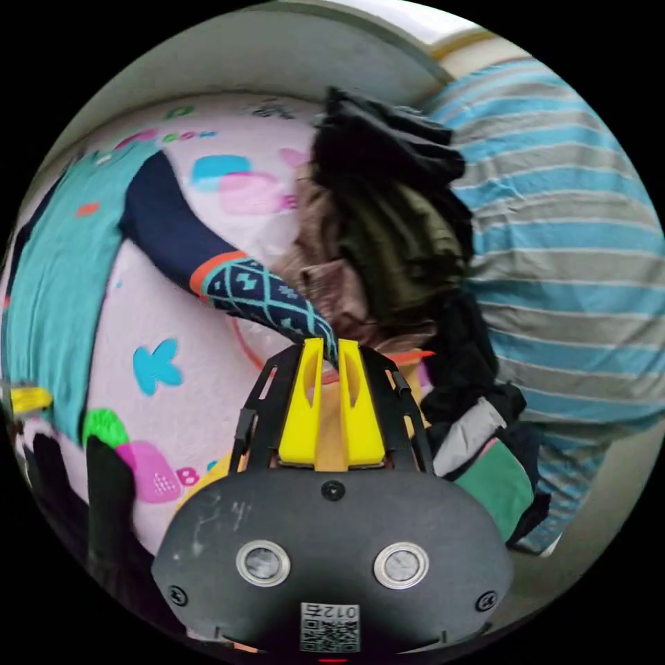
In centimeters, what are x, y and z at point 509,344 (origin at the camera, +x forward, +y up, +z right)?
(44.9, -1.8, 53.2)

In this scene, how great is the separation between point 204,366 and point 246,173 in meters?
0.496

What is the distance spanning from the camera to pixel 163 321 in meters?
0.291

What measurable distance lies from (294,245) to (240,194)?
20.8cm

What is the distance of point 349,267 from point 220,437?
43.9cm

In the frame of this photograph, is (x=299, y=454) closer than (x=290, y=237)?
Yes

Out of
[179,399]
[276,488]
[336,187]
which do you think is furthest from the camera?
[336,187]

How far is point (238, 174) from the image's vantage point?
36.7cm

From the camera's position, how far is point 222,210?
13.88 inches

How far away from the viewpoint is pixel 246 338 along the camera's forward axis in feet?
1.209

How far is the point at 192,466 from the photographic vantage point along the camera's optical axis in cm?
28.9

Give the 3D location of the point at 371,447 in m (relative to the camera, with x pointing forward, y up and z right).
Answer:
(0.061, -0.038, 0.013)

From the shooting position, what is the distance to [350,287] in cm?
38.6

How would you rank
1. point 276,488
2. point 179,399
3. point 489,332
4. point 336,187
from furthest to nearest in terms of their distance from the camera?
point 489,332, point 336,187, point 179,399, point 276,488

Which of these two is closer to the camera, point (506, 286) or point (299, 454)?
point (299, 454)

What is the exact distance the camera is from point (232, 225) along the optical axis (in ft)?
1.197

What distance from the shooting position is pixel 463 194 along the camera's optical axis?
1.449ft

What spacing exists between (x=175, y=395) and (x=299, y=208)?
0.489m

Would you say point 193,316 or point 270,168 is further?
point 270,168

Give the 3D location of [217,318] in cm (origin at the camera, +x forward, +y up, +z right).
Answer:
(34.4, 3.9, -22.9)

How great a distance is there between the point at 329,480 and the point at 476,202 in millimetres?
738

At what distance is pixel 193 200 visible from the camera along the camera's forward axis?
31.5 centimetres

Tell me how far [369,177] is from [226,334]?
1.491ft
